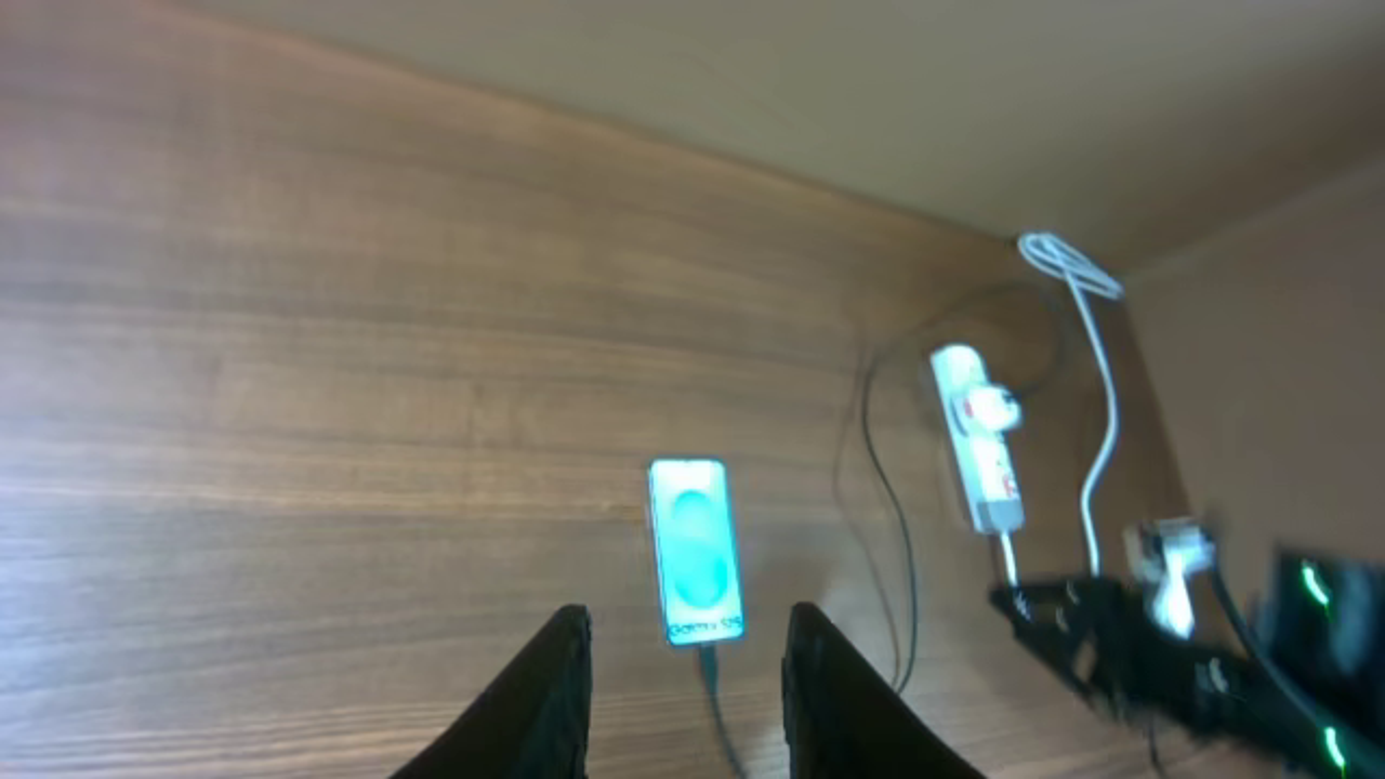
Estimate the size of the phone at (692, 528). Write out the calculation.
Physical size ≈ 14.2 cm
Edge pixels: (683, 460), (707, 640)
Apparent size = √((707 − 683)² + (640 − 460)²) = 182 px
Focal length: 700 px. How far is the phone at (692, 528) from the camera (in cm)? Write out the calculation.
Distance = focal length × physical size / apparent size = 700 × 14.2 / 182 = 54.6 cm
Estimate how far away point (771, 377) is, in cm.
66.2
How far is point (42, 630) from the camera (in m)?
0.372
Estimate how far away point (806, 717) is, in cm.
8.1
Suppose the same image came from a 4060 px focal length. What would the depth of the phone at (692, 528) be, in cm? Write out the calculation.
Distance = focal length × physical size / apparent size = 4060 × 14.2 / 182 = 316.8 cm
